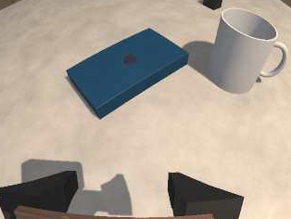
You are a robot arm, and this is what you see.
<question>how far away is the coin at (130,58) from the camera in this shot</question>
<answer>31.5 centimeters.</answer>
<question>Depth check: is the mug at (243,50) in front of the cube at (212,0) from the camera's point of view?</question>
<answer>Yes.</answer>
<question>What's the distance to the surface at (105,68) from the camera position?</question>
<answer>30.7 centimeters.</answer>
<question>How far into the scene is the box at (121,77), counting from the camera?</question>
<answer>29.4 centimeters.</answer>
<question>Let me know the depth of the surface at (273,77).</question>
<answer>33.1 centimeters.</answer>
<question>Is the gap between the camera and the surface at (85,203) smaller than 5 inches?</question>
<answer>No.</answer>
